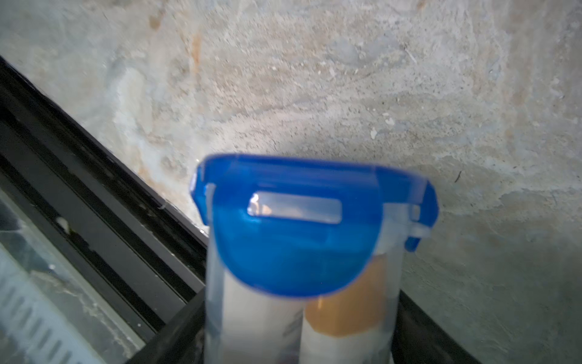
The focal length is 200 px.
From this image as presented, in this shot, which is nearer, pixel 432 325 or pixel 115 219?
pixel 432 325

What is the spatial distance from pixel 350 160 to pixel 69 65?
24.0 cm

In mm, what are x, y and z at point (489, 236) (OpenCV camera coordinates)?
(119, 33, 126)

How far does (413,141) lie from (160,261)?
0.624 feet

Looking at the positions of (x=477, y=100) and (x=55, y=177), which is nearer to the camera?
(x=477, y=100)

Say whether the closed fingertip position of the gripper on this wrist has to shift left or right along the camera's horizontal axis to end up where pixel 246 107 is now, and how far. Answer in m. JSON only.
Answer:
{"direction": "left", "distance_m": 0.036}

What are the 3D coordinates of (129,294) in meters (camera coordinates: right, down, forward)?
(-0.119, 0.076, 0.146)

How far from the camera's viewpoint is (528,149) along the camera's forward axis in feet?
0.413

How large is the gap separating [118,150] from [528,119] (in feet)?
0.933

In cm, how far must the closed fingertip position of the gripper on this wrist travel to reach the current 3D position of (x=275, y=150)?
8.6

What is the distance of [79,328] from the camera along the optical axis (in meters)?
0.148

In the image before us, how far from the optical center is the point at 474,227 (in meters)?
0.127

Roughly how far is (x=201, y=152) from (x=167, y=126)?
3.4 cm

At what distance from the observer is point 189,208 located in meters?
0.148

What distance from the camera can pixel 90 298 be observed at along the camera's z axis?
0.149 meters

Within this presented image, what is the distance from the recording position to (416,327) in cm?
7.0

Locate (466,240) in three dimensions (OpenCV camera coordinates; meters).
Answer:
(0.106, 0.036, 0.127)

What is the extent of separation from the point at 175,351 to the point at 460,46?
0.211 metres

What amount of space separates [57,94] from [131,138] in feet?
0.260

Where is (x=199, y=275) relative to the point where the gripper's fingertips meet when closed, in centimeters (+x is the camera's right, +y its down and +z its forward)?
(-6.8, 1.1, 4.7)

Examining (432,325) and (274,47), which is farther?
(274,47)

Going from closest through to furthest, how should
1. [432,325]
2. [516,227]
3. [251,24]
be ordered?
[432,325] < [516,227] < [251,24]

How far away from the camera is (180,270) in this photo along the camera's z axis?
143mm

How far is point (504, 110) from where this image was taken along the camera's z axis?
128 millimetres

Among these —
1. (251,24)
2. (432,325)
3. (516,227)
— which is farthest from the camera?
(251,24)

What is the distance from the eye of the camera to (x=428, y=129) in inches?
5.21

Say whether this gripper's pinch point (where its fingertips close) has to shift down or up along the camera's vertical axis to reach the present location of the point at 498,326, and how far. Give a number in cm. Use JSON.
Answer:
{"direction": "down", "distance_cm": 3.2}
